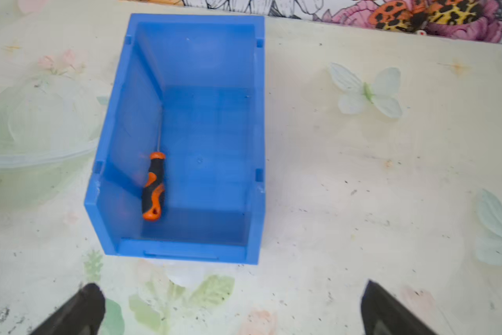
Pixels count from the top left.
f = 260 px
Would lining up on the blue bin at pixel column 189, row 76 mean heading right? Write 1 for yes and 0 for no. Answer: 0
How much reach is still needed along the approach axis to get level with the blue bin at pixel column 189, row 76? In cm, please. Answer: 30.7 centimeters
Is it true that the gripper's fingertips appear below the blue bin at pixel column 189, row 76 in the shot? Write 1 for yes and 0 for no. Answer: 1
